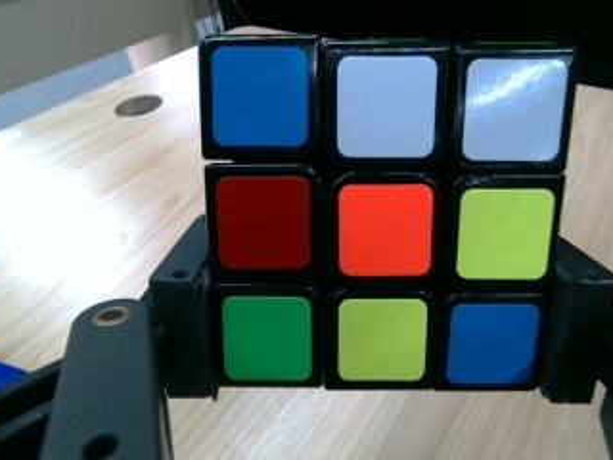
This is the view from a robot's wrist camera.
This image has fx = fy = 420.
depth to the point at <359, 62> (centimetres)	6.5
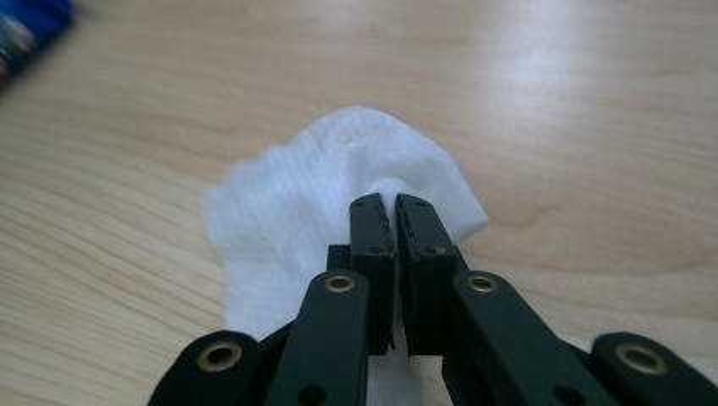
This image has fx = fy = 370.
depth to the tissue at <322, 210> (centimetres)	12.0
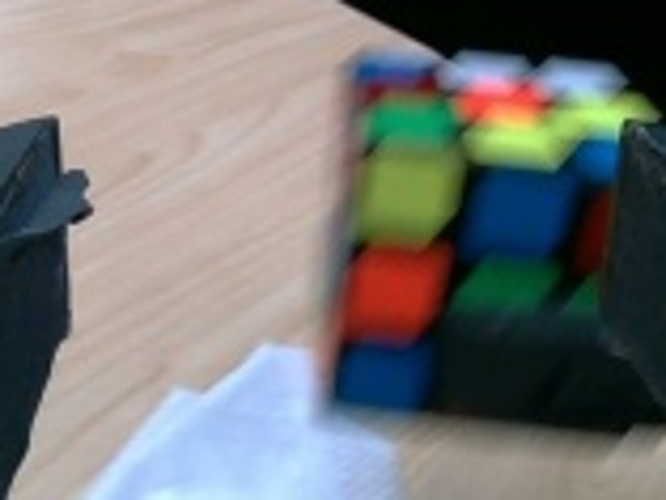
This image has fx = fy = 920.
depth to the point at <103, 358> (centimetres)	30.8
